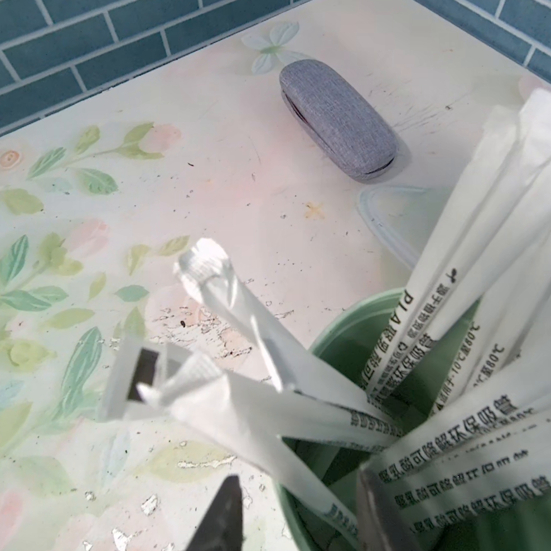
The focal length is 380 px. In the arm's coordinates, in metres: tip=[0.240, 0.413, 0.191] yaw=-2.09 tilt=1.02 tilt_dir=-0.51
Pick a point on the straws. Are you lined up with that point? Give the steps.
Straws: at (502, 249)
Where the gripper would land, going straight down: (293, 494)
Error right in the image ≈ 0.066 m
Error up in the image ≈ 0.062 m
Image right, in the arm's axes = (cos(yaw), sin(yaw)) = (cos(-2.09), sin(-2.09)) = (-0.496, -0.868)
Image up, in the arm's axes = (-sin(yaw), cos(yaw)) = (0.868, -0.496)
Move = error right × image right + error up × image up = 0.066 × (-0.496, -0.868) + 0.062 × (0.868, -0.496) = (0.021, -0.088) m
New position = tip + move = (0.240, 0.413) + (0.021, -0.088) = (0.261, 0.325) m
Length of the move = √(0.021² + (-0.088)²) = 0.090 m
Lined up (within 0.02 m)? 0.090 ≥ 0.02, so no
